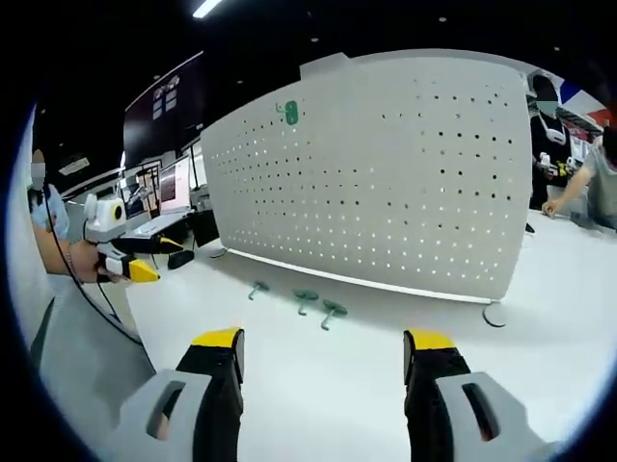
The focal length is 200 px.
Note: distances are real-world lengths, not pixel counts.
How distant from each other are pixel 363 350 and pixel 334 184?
25.1 centimetres

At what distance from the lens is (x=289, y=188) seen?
1.208ft

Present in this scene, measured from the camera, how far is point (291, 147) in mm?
332

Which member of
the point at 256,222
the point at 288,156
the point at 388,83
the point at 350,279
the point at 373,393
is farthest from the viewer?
the point at 256,222

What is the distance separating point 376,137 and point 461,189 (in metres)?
0.138

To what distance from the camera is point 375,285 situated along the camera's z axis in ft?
1.150

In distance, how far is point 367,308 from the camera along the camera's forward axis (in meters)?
0.304

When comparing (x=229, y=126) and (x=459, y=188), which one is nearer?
(x=459, y=188)

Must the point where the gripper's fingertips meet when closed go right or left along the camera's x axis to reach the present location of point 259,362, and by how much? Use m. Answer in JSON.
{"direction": "left", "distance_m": 0.090}

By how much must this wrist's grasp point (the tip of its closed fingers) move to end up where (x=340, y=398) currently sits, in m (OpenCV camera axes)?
(0.011, 0.120, 0.040)

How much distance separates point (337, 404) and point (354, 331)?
0.115 meters

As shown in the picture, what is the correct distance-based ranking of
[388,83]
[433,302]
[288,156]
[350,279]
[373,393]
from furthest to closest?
[350,279] > [288,156] > [433,302] > [388,83] > [373,393]

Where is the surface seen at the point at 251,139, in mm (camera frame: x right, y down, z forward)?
(-143, -202, 371)

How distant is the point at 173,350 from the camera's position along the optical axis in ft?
0.734

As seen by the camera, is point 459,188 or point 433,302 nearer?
point 459,188

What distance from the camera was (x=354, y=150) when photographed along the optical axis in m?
0.280

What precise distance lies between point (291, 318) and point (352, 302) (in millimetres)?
102

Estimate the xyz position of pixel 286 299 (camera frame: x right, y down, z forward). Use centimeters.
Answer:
(-5.9, 11.3, 34.8)

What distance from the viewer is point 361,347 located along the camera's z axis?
233 mm

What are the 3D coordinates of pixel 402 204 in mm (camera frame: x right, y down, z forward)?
(118, -46, 275)

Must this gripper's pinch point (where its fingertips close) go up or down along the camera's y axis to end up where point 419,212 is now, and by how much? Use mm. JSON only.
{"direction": "up", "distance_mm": 90}

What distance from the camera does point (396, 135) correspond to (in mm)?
240

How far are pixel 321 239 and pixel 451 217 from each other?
8.96 inches

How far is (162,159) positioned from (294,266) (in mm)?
5422

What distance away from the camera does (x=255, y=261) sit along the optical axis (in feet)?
1.636

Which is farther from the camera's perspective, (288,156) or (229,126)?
(229,126)

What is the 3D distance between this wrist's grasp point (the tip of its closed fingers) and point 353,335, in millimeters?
157
